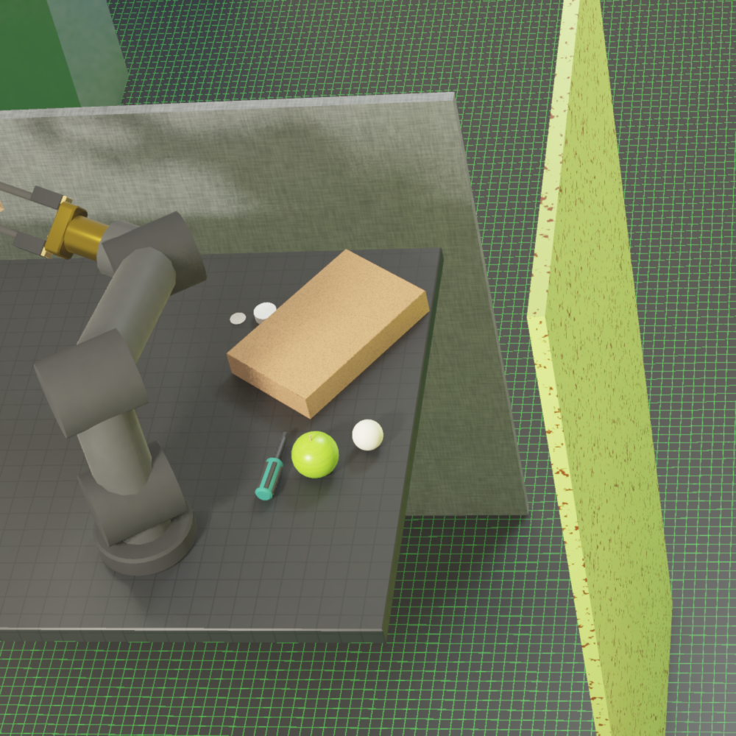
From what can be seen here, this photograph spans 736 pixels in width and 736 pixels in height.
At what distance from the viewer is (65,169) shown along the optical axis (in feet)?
13.070

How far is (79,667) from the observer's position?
4.406 meters

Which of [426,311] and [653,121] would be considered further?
[653,121]

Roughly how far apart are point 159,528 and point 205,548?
2.89 inches

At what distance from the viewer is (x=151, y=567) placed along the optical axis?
334.1cm

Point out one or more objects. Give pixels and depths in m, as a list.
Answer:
- cap [263, 311]: 3.652 m
- screwdriver [271, 472]: 3.413 m

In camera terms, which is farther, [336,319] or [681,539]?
[681,539]

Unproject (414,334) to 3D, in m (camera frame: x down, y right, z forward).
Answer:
(-0.049, 0.067, 3.588)

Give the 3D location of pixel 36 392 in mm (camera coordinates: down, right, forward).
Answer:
(36, -488, 3632)

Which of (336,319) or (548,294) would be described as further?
(336,319)

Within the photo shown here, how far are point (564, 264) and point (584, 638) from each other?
534 millimetres

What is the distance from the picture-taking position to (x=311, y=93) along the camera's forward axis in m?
5.400

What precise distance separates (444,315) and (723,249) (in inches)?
37.28

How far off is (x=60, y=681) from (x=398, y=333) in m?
1.172

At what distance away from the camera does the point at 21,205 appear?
4.057 m

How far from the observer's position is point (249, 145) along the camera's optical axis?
389.3 centimetres

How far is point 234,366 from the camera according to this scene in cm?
357.3

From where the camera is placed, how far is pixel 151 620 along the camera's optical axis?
3300mm
